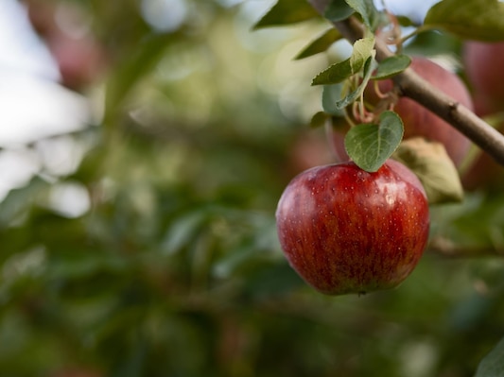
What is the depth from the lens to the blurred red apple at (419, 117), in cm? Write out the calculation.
Edges: (368, 86), (470, 145)
Physical span parallel to the image plane ≈ 5.8 cm
Span in pixels = √((470 - 368)² + (145 - 86)²) = 118 px
Focal length ≈ 2040 px
Distance from the camera = focal length · physical span / span in pixels = 2040 · 5.8 / 118 = 100.3 cm
